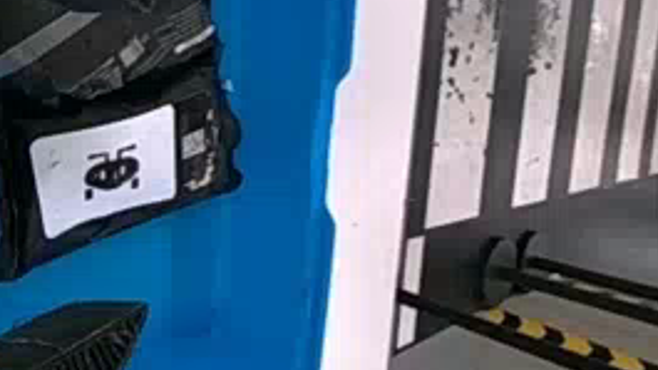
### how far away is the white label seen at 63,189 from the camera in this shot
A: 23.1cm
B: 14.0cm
A

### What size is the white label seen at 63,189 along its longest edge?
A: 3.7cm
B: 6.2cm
B

